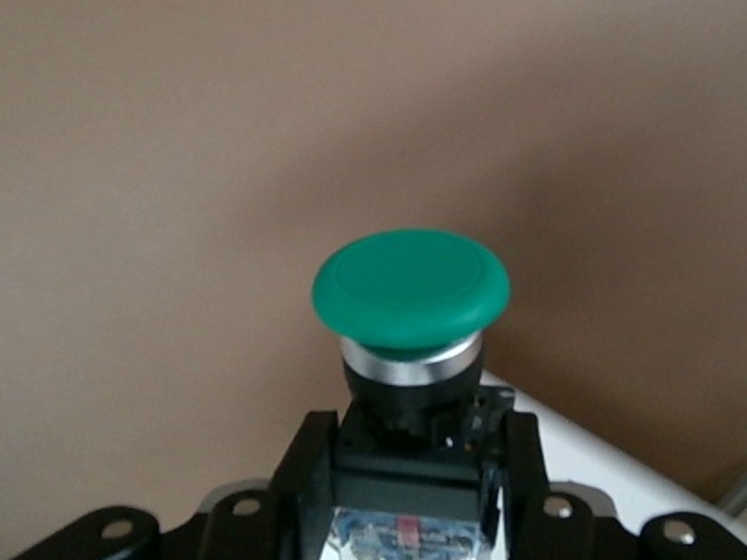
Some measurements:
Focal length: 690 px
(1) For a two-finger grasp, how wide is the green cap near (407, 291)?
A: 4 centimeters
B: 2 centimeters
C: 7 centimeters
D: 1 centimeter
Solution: A: 4 centimeters
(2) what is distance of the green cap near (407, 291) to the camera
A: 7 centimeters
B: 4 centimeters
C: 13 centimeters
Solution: C: 13 centimeters
